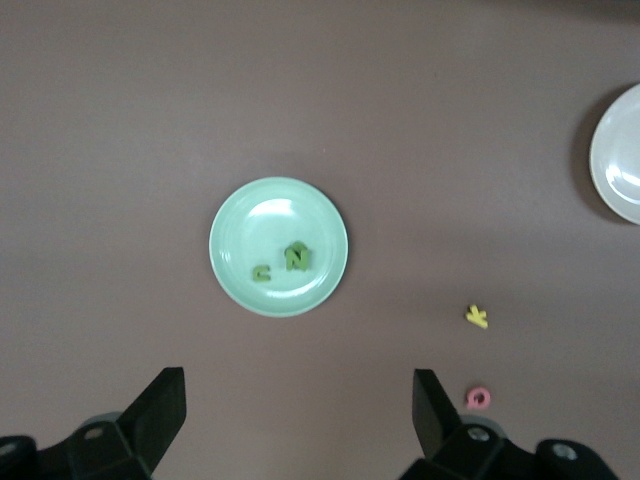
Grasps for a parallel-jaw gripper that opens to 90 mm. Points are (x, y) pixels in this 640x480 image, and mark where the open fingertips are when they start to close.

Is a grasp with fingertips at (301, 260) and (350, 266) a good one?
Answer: No

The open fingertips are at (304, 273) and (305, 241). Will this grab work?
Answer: Yes

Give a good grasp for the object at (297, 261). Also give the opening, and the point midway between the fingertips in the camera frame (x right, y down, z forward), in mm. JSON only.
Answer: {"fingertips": [[281, 256], [315, 257]], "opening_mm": 51, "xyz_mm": [-37, 19, 573]}

